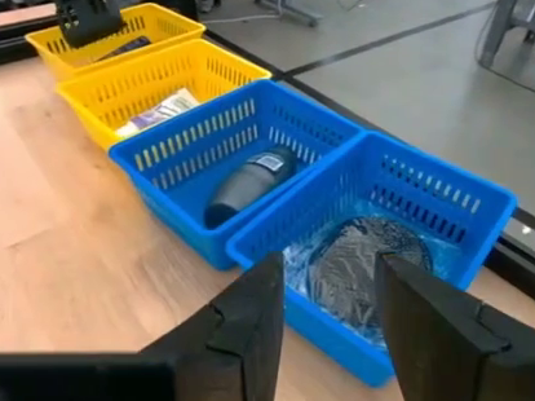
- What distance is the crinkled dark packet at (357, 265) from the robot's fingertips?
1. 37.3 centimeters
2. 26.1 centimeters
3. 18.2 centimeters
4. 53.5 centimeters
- 3. 18.2 centimeters
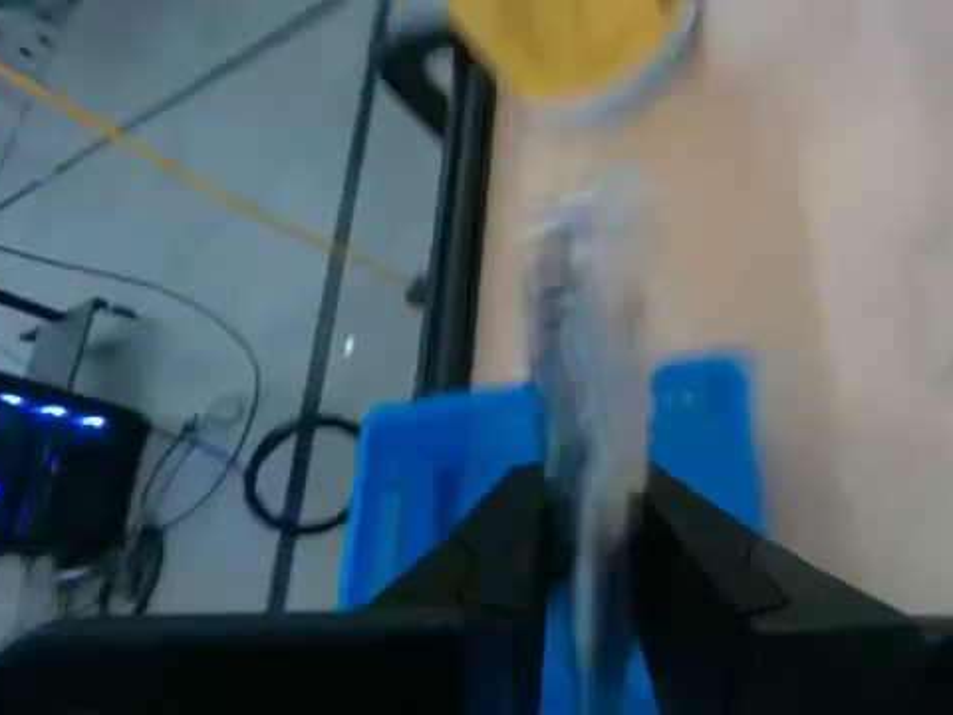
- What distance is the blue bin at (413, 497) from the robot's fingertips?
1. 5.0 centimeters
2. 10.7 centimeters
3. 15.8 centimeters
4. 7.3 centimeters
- 3. 15.8 centimeters
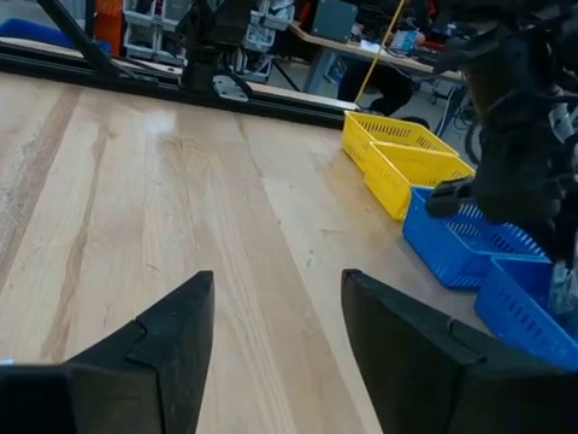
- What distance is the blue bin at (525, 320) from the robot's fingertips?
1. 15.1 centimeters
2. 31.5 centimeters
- 2. 31.5 centimeters
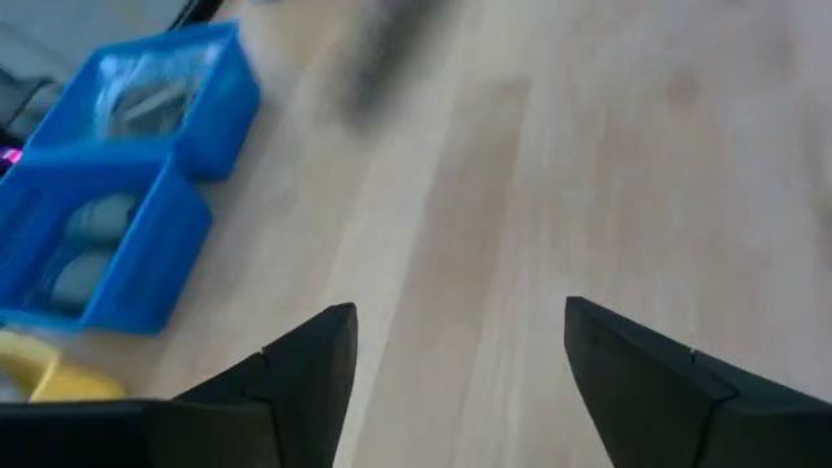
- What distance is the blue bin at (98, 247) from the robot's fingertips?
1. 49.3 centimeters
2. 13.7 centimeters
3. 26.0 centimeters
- 3. 26.0 centimeters
